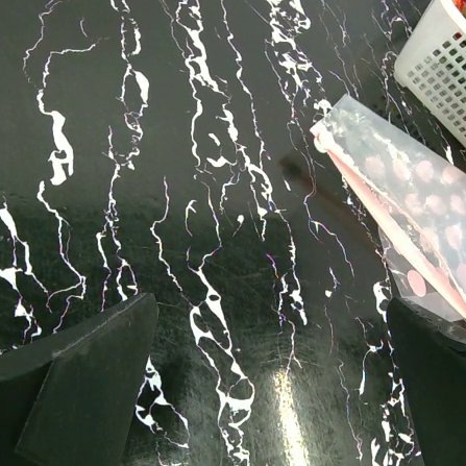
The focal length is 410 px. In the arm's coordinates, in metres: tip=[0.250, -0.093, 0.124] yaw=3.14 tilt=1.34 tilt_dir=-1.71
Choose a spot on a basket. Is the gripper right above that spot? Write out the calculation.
Basket: pixel (447, 65)
Where the gripper would land: (172, 357)
Gap right in the image ≈ 0.244 m
Gap up in the image ≈ 0.328 m
Image right, in the arm's axes = (cos(yaw), sin(yaw)) = (cos(3.14), sin(3.14)) = (-1.000, 0.002)
Image up, in the arm's axes = (-sin(yaw), cos(yaw)) = (-0.002, -1.000)
Move = gap right × image right + gap up × image up = 0.244 × (-1.000, 0.002) + 0.328 × (-0.002, -1.000) = (-0.245, -0.328) m
Goal = tip + move = (0.250, -0.093) + (-0.245, -0.328) = (0.005, -0.421) m
Length of the move = √((-0.245)² + (-0.328)²) = 0.409 m
Lined up (within 0.02 m)? 0.409 ≥ 0.02, so no
